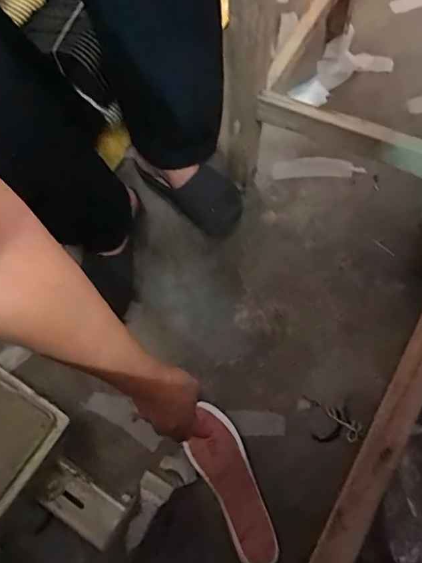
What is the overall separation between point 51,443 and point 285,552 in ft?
1.27

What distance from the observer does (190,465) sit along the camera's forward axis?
2.271 feet

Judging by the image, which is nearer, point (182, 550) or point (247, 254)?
point (182, 550)

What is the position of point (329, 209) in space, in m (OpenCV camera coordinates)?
(0.214, -0.129, 0.803)

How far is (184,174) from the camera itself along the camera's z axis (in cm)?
78.3

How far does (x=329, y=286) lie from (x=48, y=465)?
0.54 metres

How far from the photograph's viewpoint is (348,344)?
72.0 cm

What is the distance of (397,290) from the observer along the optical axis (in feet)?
2.38

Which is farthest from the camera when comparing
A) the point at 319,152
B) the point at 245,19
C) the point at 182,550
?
the point at 319,152

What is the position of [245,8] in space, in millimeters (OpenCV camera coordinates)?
(37, -291, 478)

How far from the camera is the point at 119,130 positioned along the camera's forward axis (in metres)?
0.89

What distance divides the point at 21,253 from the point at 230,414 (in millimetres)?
474

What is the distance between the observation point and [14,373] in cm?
76.9

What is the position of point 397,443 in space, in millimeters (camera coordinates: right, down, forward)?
(225, 196, 537)

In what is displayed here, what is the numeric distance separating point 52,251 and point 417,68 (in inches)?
35.27

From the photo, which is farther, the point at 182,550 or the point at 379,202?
the point at 379,202

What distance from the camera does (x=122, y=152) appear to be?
901 millimetres

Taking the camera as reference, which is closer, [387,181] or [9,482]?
[9,482]

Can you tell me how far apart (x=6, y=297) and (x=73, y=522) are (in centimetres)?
52.0

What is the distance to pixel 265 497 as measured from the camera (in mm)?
664

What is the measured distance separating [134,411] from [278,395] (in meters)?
0.25

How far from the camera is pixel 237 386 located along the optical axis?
72.0 cm

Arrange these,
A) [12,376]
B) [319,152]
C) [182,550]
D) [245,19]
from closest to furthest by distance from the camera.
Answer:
[245,19], [182,550], [12,376], [319,152]
